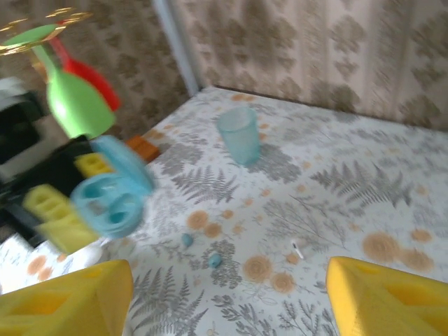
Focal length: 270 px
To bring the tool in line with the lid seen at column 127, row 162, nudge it left.
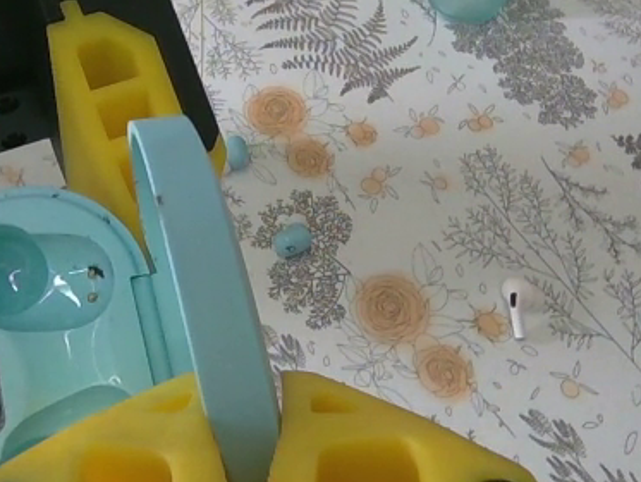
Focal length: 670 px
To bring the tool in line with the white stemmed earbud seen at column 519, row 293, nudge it right.
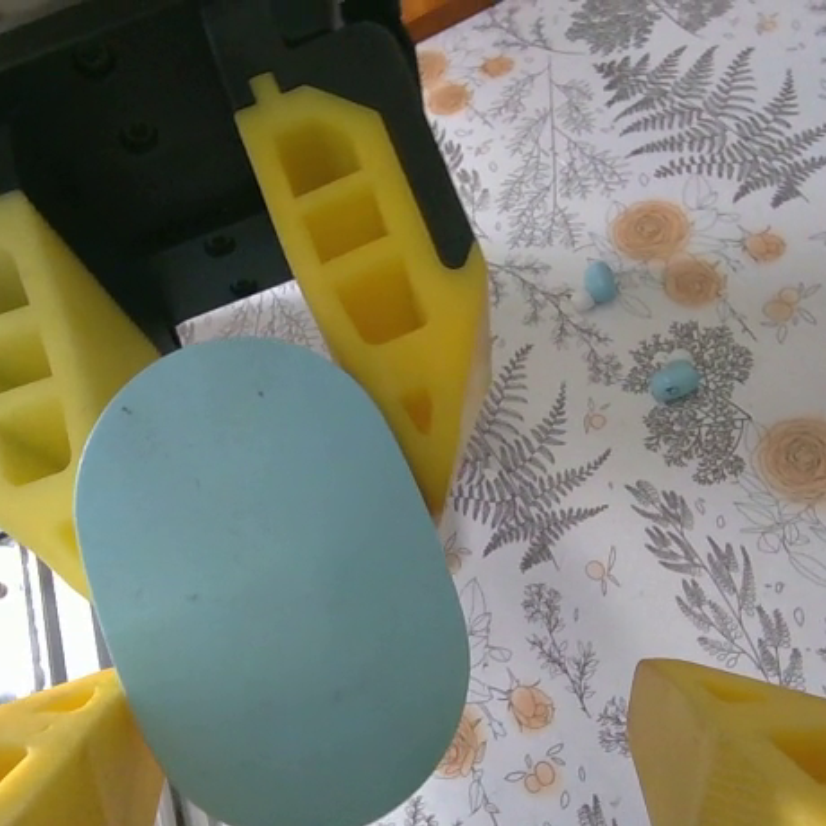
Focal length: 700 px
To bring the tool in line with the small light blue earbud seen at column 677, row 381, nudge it right.
